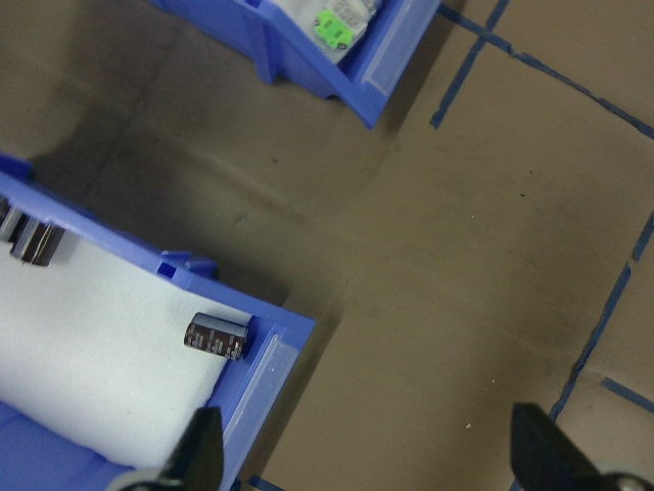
Question: What's the distance to the spot at <79, 242> from the camera position? A rough figure will do.
Answer: 40 centimeters

Question: Work out how far the spot at <446, 182> is from the camera's viewpoint. A rough figure will do.
Answer: 44 centimeters

Question: distance from camera to the spot at <122, 317>? A rough figure will do.
Answer: 41 centimeters

Question: I want to know how far the spot at <481, 362> is from the camera. A rough figure will do.
Answer: 44 centimeters

Question: Please report the distance between the lens and the spot at <86, 76>. A rough figure will do.
Answer: 43 centimeters

Question: What's the distance between the spot at <79, 242> and the spot at <446, 182>? A rough figure will do.
Answer: 33 centimeters

